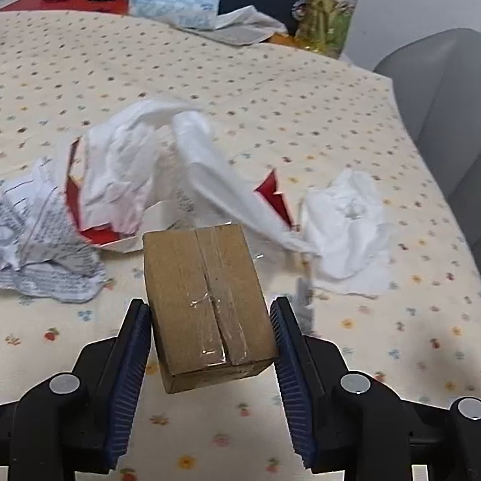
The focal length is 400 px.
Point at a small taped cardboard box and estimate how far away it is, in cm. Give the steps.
Position in the image: (198, 268)
Edge pixels: (153, 314), (263, 294)
Span in pixels = sqrt((263 - 153)**2 + (314 - 294)**2) = 112 px
True span ~ 3.1 cm
Distance = focal length * true span / span in pixels = 400 * 3.1 / 112 = 11.1 cm
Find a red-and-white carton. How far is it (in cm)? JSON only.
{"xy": [104, 232], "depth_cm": 20.6}
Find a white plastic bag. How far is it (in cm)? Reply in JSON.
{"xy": [143, 164], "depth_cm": 21.9}
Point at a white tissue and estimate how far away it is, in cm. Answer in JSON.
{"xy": [351, 229], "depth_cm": 26.2}
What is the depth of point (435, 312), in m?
0.238
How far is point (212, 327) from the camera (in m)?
0.104
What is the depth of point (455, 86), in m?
0.600
